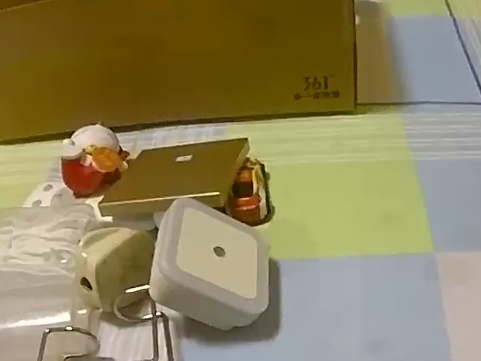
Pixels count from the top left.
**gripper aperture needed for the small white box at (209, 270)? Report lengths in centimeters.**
6.5 cm.

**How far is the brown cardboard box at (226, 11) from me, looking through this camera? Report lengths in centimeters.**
38.9 cm.

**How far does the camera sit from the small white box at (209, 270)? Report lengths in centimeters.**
29.8 cm.

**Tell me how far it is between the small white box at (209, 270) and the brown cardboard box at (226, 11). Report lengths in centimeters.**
20.6 cm.

